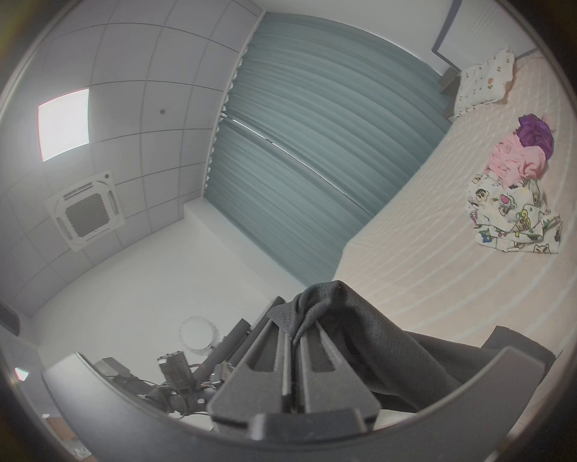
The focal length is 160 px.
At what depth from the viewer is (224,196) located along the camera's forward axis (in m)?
2.682

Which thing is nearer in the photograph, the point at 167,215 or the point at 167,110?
the point at 167,110

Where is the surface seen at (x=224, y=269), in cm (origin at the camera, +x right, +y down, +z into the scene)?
(-112.3, 66.5, 257.4)

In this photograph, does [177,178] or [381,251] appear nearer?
[381,251]

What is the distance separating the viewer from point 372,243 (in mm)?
985

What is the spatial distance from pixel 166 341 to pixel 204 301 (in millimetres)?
816

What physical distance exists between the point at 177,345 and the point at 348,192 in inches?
115.25

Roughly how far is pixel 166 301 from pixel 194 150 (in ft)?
7.712

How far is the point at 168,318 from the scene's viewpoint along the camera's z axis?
66.04 inches

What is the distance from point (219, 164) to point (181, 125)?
0.909 metres

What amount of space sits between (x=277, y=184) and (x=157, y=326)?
261.0 centimetres

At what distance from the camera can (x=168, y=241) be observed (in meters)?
2.398

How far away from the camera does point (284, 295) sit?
7.957 ft

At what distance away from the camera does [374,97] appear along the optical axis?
111.0 cm

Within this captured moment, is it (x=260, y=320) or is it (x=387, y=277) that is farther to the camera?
(x=260, y=320)

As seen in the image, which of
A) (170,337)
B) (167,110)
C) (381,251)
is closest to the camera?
(381,251)

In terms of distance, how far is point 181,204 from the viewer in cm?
260.5

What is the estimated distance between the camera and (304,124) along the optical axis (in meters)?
1.558

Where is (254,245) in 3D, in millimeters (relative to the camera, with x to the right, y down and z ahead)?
(-611, 253, 2783)

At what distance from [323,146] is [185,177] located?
7.412ft

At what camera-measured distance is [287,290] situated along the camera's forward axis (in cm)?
249.5

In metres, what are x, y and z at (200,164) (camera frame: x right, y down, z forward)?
(-1.547, -1.171, 2.395)

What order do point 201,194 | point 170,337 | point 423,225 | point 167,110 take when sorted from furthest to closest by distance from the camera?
point 201,194 → point 170,337 → point 167,110 → point 423,225
